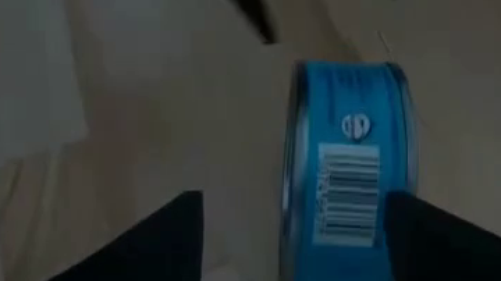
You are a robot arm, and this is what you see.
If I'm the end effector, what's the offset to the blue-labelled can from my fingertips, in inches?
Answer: To get to the blue-labelled can: 0.7 in to the right, 0.2 in up and 0.8 in forward.
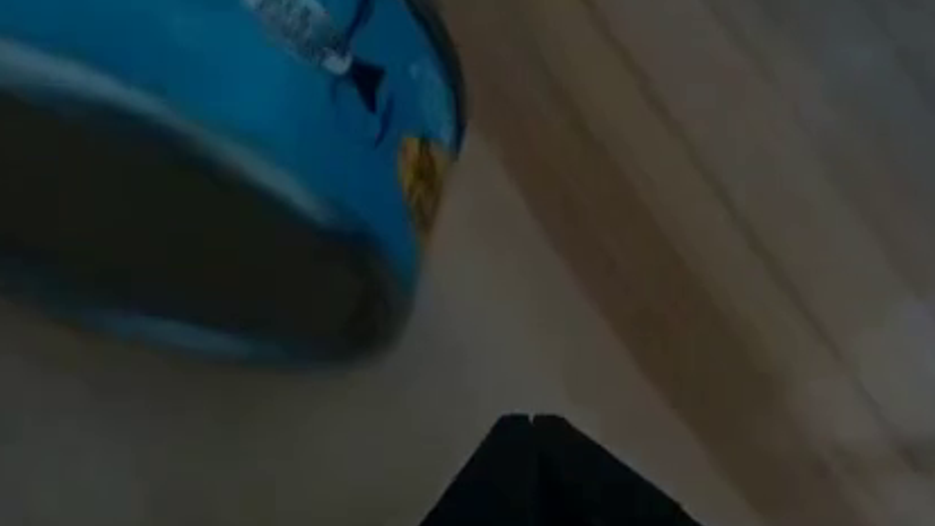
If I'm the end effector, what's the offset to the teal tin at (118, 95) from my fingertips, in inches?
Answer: To get to the teal tin: 1.7 in to the left, 2.0 in up and 0.8 in back.
